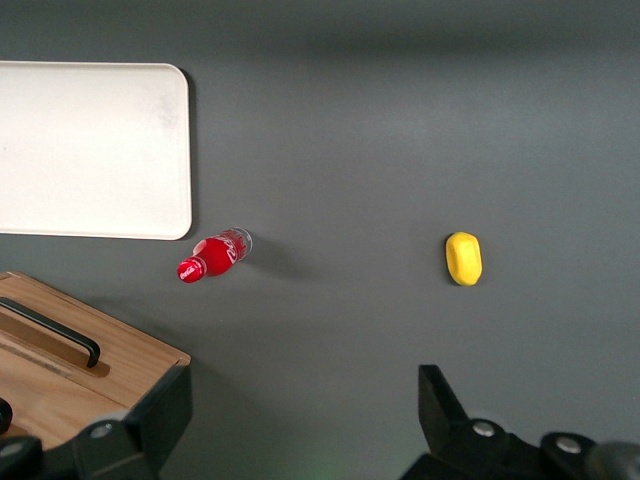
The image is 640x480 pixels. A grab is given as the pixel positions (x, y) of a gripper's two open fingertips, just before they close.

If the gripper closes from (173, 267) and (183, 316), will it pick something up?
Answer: No

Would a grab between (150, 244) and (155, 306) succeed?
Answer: No

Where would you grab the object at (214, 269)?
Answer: [[197, 238], [214, 288]]

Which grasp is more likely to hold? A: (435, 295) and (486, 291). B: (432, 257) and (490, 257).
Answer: B

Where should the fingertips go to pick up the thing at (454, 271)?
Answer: [[440, 260], [482, 254]]

